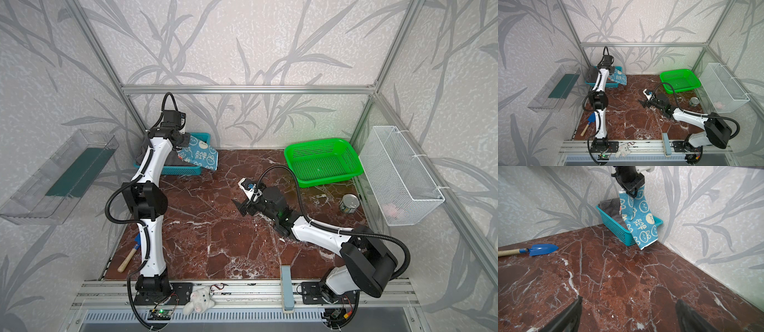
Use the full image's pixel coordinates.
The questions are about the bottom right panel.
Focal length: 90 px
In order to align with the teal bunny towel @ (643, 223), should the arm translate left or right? Right.
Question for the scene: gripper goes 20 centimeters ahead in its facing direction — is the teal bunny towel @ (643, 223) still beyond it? Yes.
